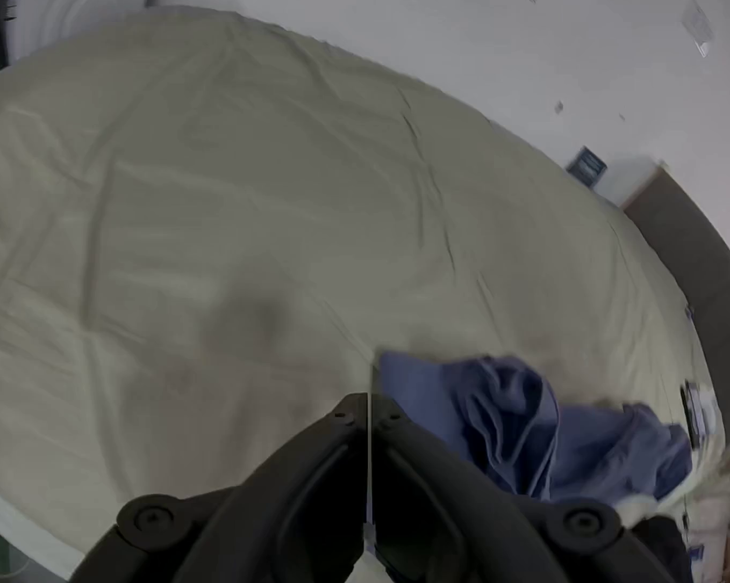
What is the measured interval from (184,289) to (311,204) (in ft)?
0.449

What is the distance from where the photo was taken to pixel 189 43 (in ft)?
1.199

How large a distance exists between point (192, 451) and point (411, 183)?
0.344 meters

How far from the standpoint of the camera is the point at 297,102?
363mm

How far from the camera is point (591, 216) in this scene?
0.669 metres

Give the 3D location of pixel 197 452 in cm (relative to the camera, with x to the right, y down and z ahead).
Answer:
(-9.2, 9.1, 13.9)

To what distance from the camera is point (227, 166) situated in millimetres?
253

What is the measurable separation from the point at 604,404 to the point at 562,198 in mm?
534

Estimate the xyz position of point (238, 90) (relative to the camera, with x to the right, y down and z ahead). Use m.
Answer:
(-0.174, -0.266, 0.328)

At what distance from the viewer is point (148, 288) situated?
0.565 ft

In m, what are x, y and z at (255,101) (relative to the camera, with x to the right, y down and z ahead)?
(-0.145, -0.243, 0.326)

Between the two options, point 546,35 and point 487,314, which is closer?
point 487,314

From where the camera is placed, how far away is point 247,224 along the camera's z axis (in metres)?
0.230

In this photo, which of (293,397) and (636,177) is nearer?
(293,397)

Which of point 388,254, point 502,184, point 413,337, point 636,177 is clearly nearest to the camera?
point 413,337

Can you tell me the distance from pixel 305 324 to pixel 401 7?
1038 millimetres

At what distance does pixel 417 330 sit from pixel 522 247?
0.243 meters

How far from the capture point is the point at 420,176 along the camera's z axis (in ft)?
1.218

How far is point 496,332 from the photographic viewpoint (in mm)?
278

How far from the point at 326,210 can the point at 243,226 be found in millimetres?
79

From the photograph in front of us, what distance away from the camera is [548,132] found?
0.943 meters

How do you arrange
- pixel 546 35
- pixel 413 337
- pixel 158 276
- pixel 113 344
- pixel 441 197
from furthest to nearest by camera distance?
pixel 546 35
pixel 441 197
pixel 413 337
pixel 158 276
pixel 113 344
